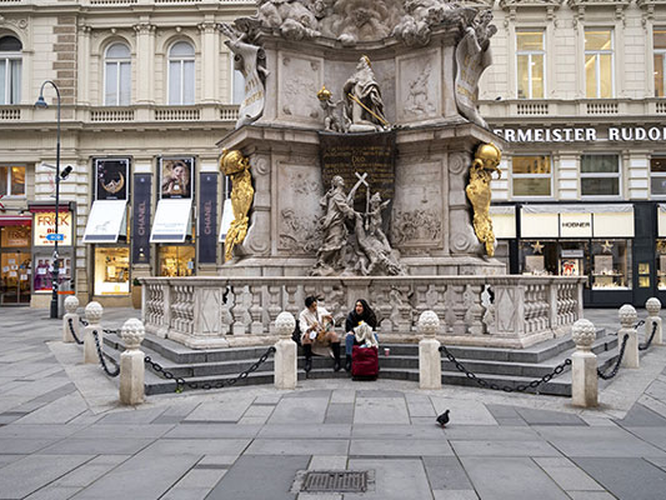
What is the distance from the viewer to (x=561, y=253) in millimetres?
28648

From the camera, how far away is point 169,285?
1141 cm

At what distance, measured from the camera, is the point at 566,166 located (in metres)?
28.9

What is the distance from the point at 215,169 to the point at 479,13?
20.3m

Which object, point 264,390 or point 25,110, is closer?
point 264,390

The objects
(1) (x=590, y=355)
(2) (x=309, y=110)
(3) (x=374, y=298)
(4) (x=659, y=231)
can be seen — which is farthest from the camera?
(4) (x=659, y=231)

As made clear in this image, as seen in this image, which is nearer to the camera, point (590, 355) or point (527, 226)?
point (590, 355)

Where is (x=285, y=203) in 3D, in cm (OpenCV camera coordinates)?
(-105, -104, 1268)

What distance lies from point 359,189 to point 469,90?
138 inches

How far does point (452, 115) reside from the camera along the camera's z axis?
1241 centimetres

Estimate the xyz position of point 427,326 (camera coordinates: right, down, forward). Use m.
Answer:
(1.50, 1.21, 8.91)

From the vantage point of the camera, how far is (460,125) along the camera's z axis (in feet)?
38.9

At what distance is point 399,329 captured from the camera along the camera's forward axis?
10.7m

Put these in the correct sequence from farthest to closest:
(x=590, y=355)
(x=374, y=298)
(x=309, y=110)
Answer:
(x=309, y=110)
(x=374, y=298)
(x=590, y=355)

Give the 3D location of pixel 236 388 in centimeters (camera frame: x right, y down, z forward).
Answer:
(-154, 222, 921)

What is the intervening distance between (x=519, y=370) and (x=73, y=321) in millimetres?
12052

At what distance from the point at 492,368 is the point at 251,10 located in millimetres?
27624

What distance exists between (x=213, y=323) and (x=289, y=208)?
3580 mm

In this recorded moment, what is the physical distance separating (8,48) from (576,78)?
101ft

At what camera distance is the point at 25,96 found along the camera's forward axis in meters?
31.2

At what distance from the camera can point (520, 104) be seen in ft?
96.0

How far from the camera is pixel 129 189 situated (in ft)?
102

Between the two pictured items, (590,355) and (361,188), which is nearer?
(590,355)
